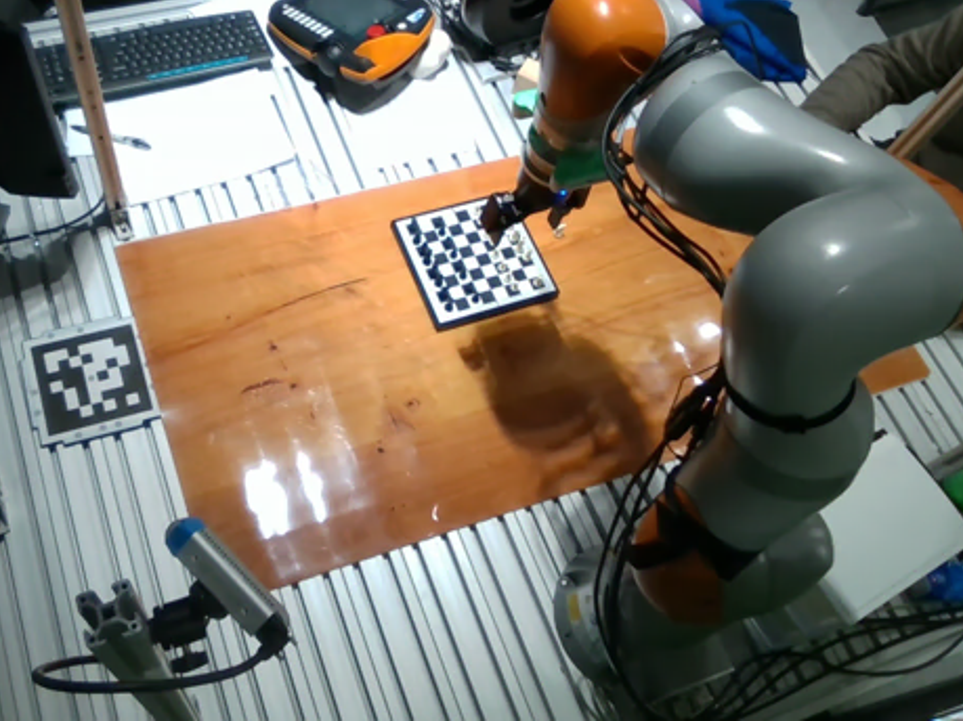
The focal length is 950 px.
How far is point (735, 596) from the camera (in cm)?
93.5
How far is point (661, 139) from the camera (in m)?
0.86
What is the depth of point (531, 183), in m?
1.20
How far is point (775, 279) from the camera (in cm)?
71.2
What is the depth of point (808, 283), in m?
0.70
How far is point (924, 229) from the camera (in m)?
0.70
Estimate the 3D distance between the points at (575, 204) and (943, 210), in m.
0.61
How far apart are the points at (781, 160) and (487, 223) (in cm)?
50.5
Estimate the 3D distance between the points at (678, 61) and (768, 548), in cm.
50.7
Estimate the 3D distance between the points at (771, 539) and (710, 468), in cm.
8.4
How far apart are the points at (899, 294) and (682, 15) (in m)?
0.44
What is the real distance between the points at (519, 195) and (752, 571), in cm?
55.2
